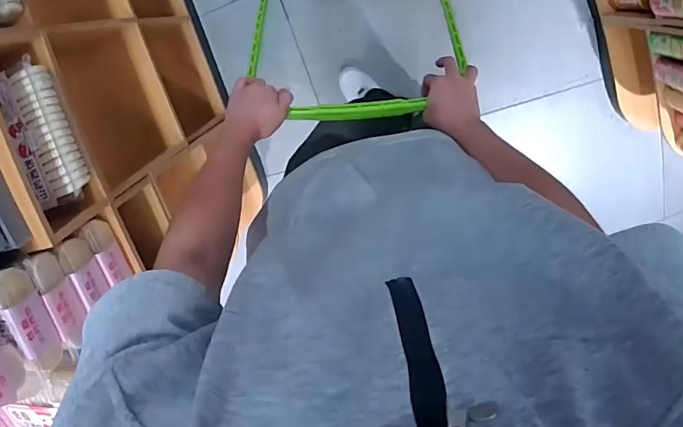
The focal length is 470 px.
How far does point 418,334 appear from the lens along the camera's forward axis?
10.35 inches

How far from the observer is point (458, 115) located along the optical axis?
60.6cm

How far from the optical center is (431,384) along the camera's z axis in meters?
0.234

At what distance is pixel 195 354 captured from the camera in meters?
0.274

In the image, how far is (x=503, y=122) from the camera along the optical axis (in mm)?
1293

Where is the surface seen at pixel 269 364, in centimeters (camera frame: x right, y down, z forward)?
(-3.8, 8.8, 25.7)

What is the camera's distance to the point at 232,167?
0.555 meters

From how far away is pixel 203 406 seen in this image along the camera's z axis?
0.221 meters

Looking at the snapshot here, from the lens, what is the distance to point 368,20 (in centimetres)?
133.5

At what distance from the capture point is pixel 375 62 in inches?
53.92
